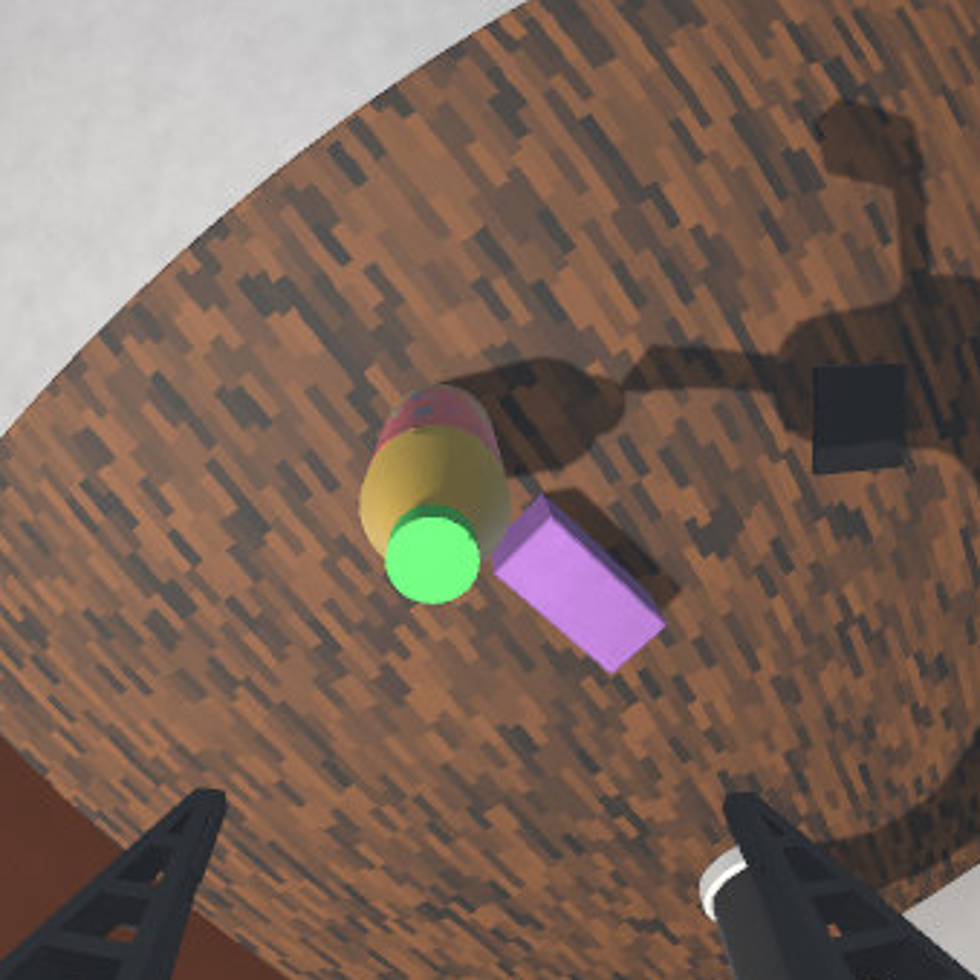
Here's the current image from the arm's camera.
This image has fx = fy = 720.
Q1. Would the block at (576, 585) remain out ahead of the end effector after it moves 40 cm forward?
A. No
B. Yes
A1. A

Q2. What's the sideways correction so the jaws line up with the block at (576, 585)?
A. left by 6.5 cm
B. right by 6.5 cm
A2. B

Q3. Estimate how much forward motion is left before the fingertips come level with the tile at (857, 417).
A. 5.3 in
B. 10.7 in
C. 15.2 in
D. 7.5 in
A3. B

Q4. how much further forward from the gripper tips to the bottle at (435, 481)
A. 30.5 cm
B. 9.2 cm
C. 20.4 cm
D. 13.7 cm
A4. D

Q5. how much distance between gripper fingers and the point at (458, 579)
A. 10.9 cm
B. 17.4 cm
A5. A

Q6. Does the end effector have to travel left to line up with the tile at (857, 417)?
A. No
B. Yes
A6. A

